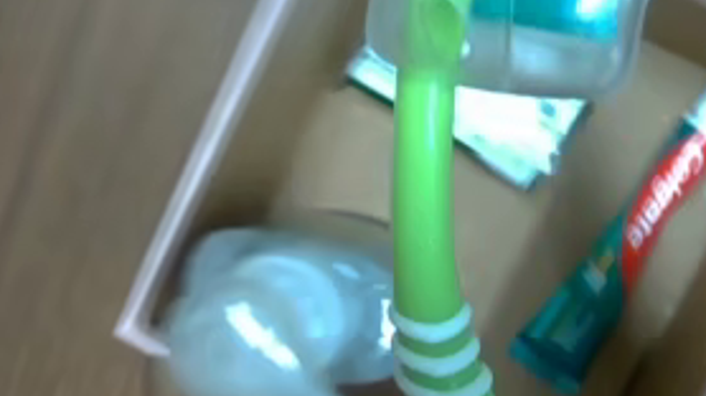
What's nearer the camera in this picture, the point at (539, 163) or the point at (356, 336)? Reply in plain English.
The point at (356, 336).
The point at (542, 196) or the point at (196, 323): which one is nearer the camera? Reply in plain English.
The point at (196, 323) is closer to the camera.
what is distance of the point at (13, 295) to the camera
[cm] Reply in plain English.
Depth: 41.0 cm.
Based on this photo, what's the distance between the point at (13, 295) and the point at (356, 336) (cm)? Reply in plain English.
Roughly 22.0 cm.
Quick one: depth of the point at (234, 283) (cm)? Reply in plain English.
The depth is 25.8 cm.
dist the point at (539, 163) to the point at (529, 128) (cm)? Reply in plain English.
That's roughly 1.5 cm.
Give me the direct distance from the point at (542, 196) to the point at (234, 283). [cm] Reply in plain English.
Around 15.3 cm.
